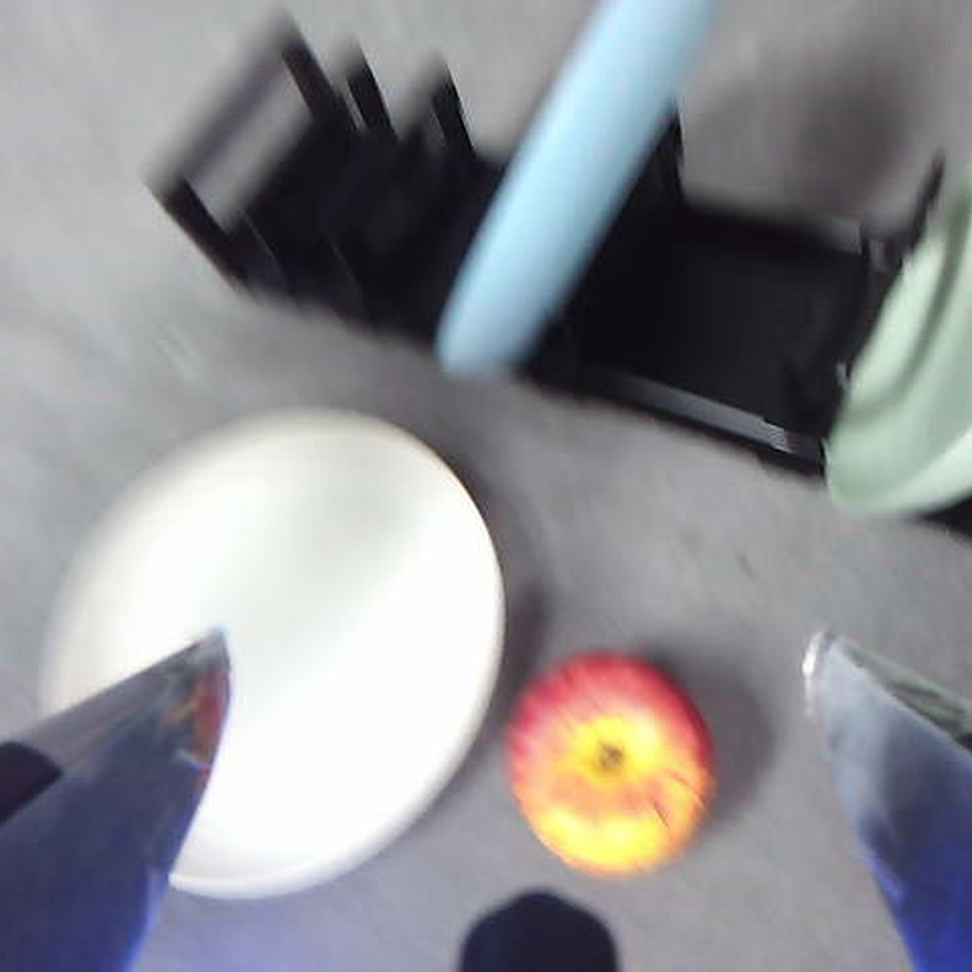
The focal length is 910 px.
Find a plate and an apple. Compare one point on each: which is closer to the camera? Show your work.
Plate: at (312, 535), depth ≈ 41.5 cm
Apple: at (610, 744), depth ≈ 29.2 cm
Compare the depths: 29.2 < 41.5
Answer: apple
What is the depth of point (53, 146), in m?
0.593
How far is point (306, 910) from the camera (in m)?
0.356
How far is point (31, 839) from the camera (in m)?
0.067
